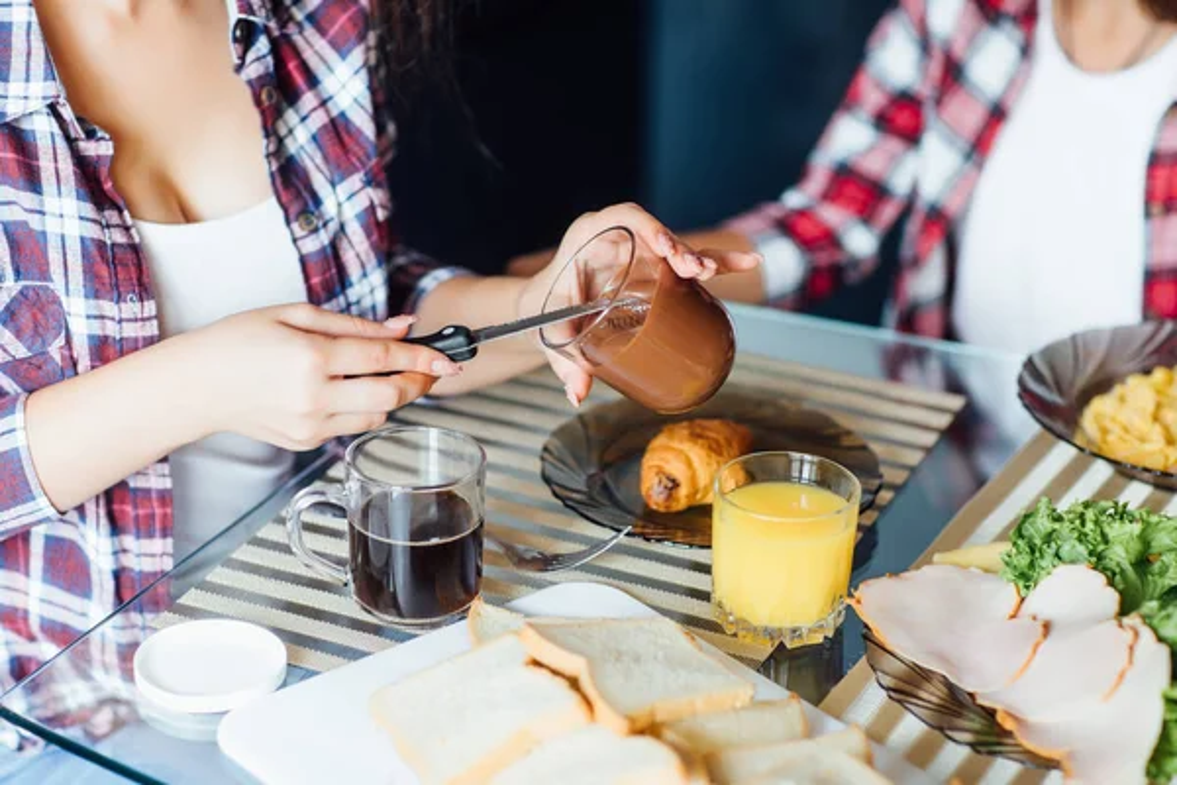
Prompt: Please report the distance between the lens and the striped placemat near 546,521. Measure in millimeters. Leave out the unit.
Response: 1144

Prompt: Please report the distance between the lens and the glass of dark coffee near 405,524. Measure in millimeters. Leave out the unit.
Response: 1017

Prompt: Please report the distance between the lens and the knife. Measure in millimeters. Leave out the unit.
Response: 1036

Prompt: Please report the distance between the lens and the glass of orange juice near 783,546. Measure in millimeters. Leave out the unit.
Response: 1006

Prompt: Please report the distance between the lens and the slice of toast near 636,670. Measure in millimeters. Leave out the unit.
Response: 939

